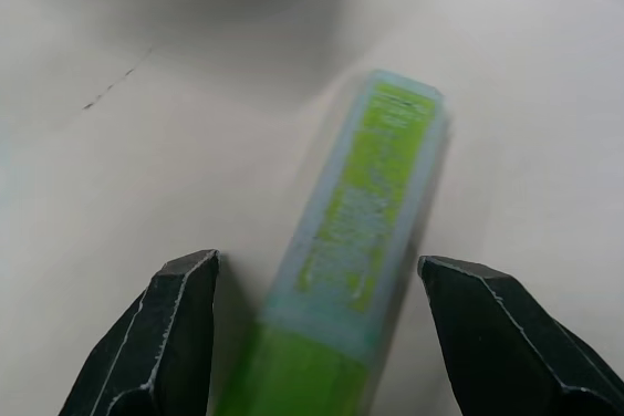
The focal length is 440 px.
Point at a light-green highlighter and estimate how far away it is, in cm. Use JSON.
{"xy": [365, 207], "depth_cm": 11.0}
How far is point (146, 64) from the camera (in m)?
0.15
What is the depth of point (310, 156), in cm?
13.3
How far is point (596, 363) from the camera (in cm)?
6.1
